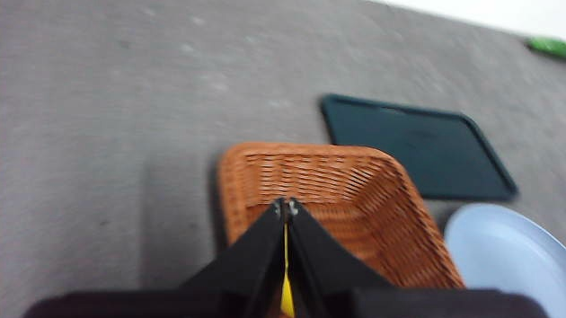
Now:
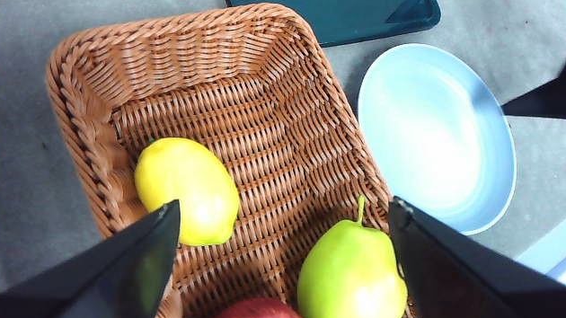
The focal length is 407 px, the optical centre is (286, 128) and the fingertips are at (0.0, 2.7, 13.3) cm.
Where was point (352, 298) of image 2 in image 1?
out of view
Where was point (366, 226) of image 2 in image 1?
out of view
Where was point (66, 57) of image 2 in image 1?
[233, 155]
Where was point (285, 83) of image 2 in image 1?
[380, 213]
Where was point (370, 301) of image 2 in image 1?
out of view
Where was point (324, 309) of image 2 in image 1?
out of view
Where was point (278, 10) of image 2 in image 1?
[377, 152]
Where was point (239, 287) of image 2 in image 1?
out of view
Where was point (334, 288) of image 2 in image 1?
out of view
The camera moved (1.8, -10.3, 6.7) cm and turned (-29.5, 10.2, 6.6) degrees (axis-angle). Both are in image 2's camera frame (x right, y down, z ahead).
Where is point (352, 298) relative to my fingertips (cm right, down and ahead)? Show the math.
In image 1: out of view, so can't triangulate
Depth by eye ~ 26.3 cm
Right of the camera = (x - centre x) * depth / focal length = (352 - 286) * 26.3 / 407 = 4.3 cm
Down from the camera = (y - centre y) * depth / focal length = (298 - 128) * 26.3 / 407 = 11.0 cm
Offset = (right, down, depth) - fingertips = (4.3, 11.0, 26.3) - (0.0, 2.7, 13.3) = (4.3, 8.3, 13.0) cm
Between the fingers? no
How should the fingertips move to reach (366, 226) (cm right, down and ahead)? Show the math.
In image 1: out of view, so can't triangulate
Depth by eye ~ 32.0 cm
Right of the camera = (x - centre x) * depth / focal length = (366 - 286) * 32.0 / 407 = 6.3 cm
Down from the camera = (y - centre y) * depth / focal length = (226 - 128) * 32.0 / 407 = 7.7 cm
Offset = (right, down, depth) - fingertips = (6.3, 7.7, 32.0) - (0.0, 2.7, 13.3) = (6.3, 5.0, 18.7) cm
Between the fingers? no
